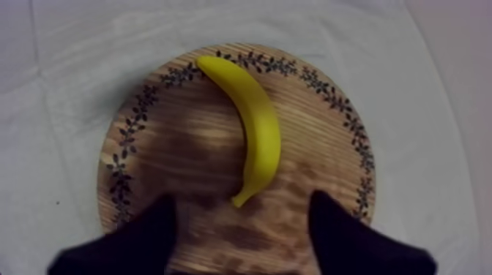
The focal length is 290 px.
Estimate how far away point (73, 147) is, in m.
0.241
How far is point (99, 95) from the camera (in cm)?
25.4
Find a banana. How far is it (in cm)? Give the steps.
Pixel: (244, 91)
Edge pixels: (229, 61), (262, 189)
Size in the image = √((262 - 229)² + (189 - 61)²) = 132 px
True size ≈ 12.6 cm
Distance from the camera = focal length · true size / size in the image = 290 · 12.6 / 132 = 27.7 cm
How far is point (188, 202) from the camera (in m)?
0.269
